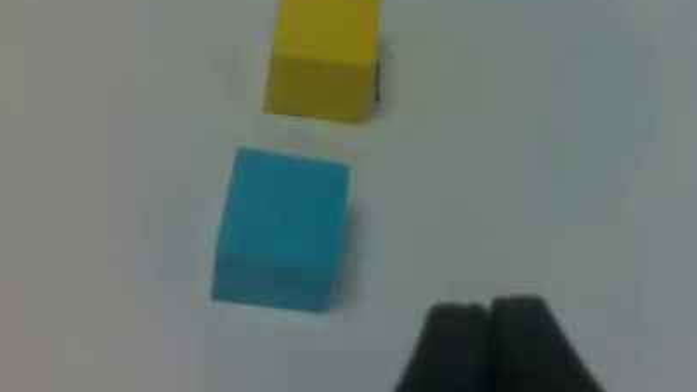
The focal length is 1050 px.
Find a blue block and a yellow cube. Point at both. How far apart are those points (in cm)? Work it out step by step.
Blue block: pixel (285, 221), depth ≈ 35.4 cm
Yellow cube: pixel (326, 25), depth ≈ 40.5 cm
Offset in the image plane ≈ 6.9 cm
Depth offset = 40.5 − 35.4 = 5.1 cm
Distance = √(offset in the image plane² + depth offset²) = √(6.9² + 5.1²) = 8.6 cm
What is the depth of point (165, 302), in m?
0.364
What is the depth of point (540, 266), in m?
0.407
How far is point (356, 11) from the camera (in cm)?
41.3
